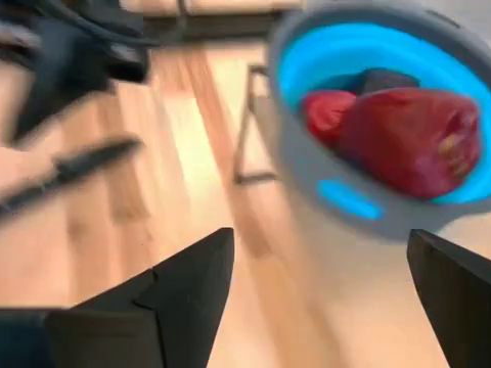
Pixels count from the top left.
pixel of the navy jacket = no navy jacket visible
